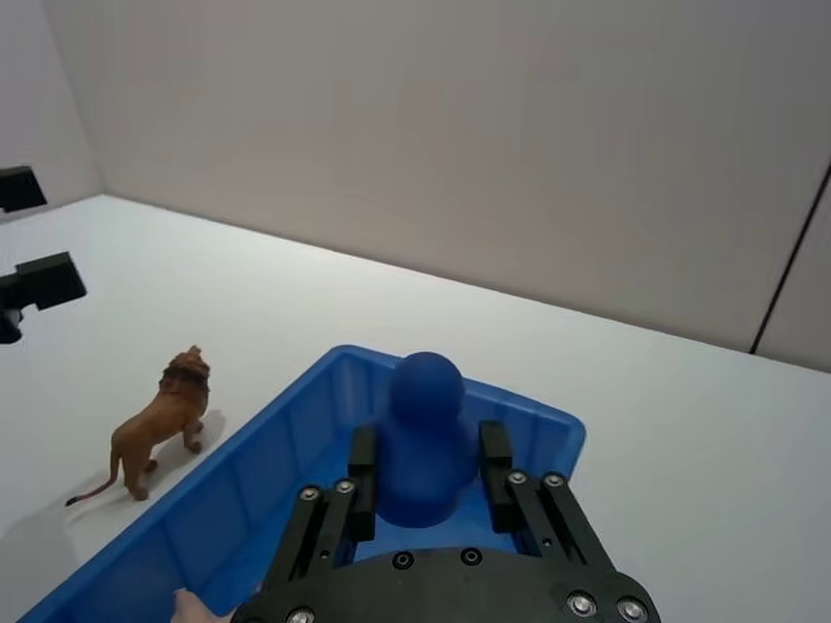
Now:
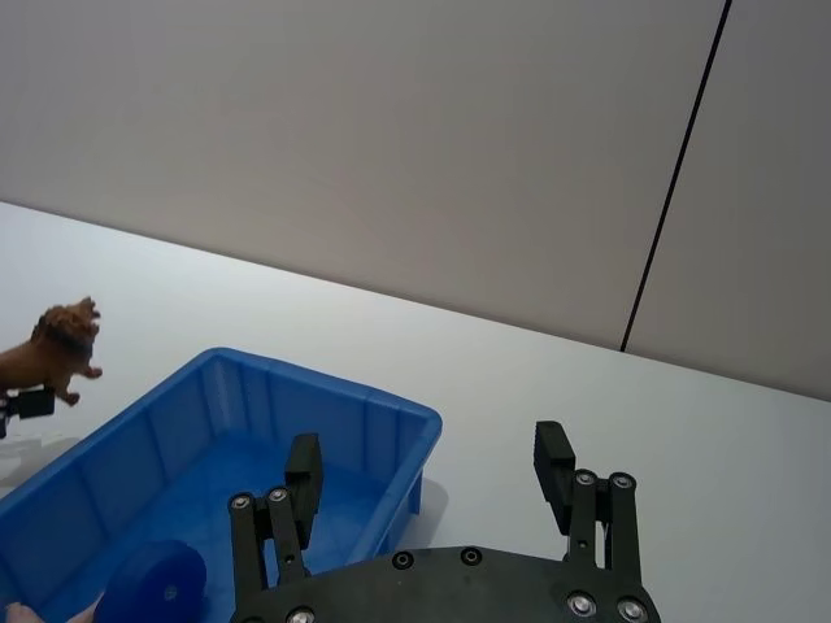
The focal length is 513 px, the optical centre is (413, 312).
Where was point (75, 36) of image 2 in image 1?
[193, 39]
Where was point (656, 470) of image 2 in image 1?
[813, 489]
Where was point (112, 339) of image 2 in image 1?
[232, 331]
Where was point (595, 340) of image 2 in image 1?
[722, 342]
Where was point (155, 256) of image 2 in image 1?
[263, 248]
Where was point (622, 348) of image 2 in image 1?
[752, 350]
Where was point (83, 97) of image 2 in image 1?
[198, 97]
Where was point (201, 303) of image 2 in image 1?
[311, 295]
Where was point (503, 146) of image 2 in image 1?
[629, 132]
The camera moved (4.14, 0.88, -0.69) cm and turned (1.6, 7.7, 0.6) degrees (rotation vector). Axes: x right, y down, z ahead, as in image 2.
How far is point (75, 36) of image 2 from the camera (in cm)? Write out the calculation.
In image 1: (193, 39)
Lens distortion: small
Without the rotation = (193, 39) rotated by (-1.6, -7.7, -0.6) degrees = (107, 41)
Disparity in x = 107 - 75 = 32 px
Pixels from centre = 107 - 413 = -306 px
Depth = (focal length * move right - pixels from centre * move ahead) / disparity = (513 * 4.14 - (-306) * (-0.69)) / 32 = (2123.82 - 211.14) / 32 = 1912.68 / 32 = 59.8 cm
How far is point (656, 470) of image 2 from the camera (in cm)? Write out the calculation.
In image 1: (813, 489)
Lens distortion: small
Without the rotation = (813, 489) rotated by (-1.6, -7.7, -0.6) degrees = (717, 485)
Disparity in x = 717 - 656 = 61 px
Pixels from centre = 717 - 413 = 304 px
Depth = (focal length * move right - pixels from centre * move ahead) / disparity = (513 * 4.14 - 304 * (-0.69)) / 61 = (2123.82 - (-209.76)) / 61 = 2333.58 / 61 = 38.3 cm
